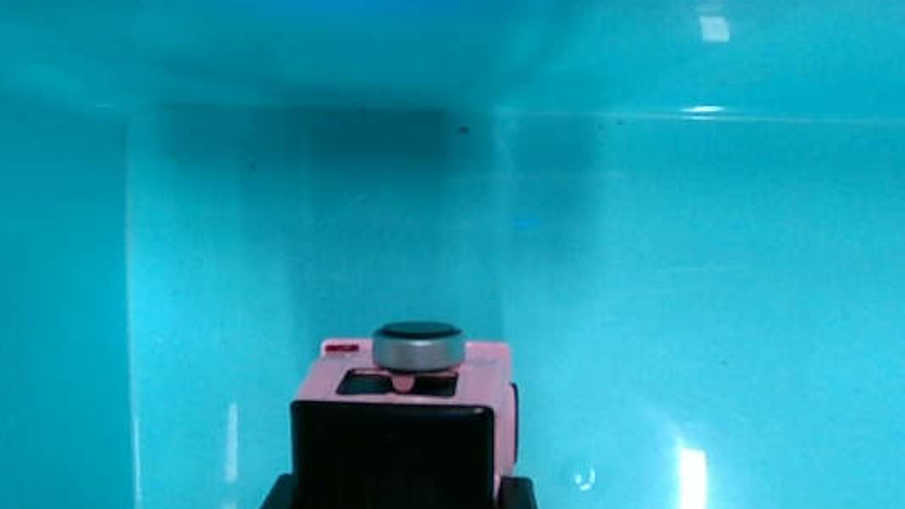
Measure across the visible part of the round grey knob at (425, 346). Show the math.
Actual span ≈ 2.0 cm
Endpoints: (373, 346), (464, 346)
Span in pixels = 464 - 373 = 91 px
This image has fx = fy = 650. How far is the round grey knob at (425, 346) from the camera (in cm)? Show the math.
Depth = focal length * actual span / span in pixels = 650 * 2.0 / 91 = 14.3 cm
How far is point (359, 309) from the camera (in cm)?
20.0
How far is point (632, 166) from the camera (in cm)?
18.5
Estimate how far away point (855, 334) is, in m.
0.184
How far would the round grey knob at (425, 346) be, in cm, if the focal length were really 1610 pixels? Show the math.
Depth = focal length * actual span / span in pixels = 1610 * 2.0 / 91 = 35.4 cm
